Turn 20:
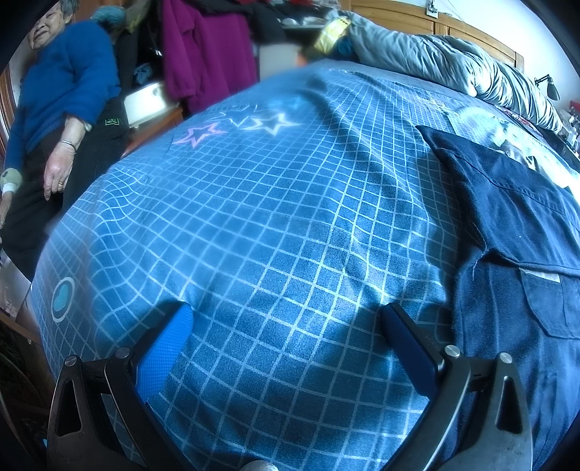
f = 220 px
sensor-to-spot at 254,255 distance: 12.5 centimeters.
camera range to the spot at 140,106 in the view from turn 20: 52.9 centimeters.
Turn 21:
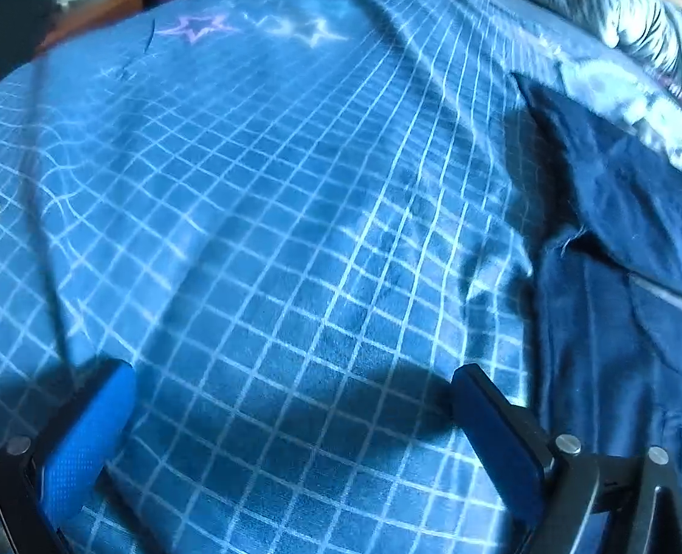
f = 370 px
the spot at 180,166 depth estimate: 15.3 centimeters.
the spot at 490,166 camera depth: 20.2 centimeters.
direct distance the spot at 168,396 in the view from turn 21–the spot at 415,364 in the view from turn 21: 8.3 centimeters.
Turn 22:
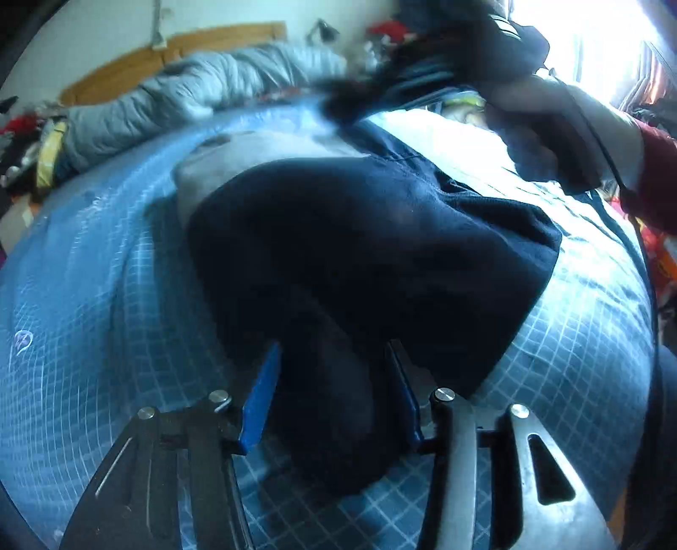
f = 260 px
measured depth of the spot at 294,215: 13.9 centimeters.
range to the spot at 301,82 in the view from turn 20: 42.1 centimeters.
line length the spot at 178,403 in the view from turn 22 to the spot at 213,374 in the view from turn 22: 2.6 centimeters.
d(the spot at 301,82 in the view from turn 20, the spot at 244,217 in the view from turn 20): 45.2 centimeters.
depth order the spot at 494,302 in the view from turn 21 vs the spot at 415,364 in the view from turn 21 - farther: The spot at 494,302 in the view from turn 21.
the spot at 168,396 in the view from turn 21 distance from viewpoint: 10.3 centimeters.
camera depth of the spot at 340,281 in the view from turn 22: 13.0 centimeters.
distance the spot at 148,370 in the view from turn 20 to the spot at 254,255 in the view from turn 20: 8.2 centimeters.
